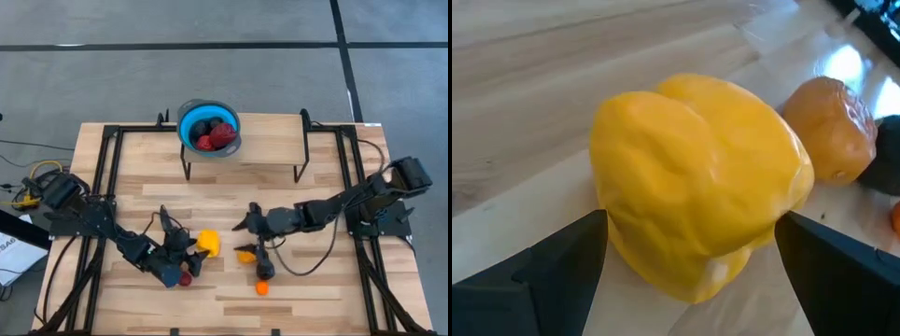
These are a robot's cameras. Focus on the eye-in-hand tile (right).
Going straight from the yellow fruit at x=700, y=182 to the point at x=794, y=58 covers 27 cm.
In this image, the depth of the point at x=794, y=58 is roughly 31 cm.
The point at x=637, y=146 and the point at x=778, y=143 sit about 5 cm from each other.
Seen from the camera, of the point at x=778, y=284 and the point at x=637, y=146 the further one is the point at x=778, y=284.
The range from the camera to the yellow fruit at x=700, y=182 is 9 cm.
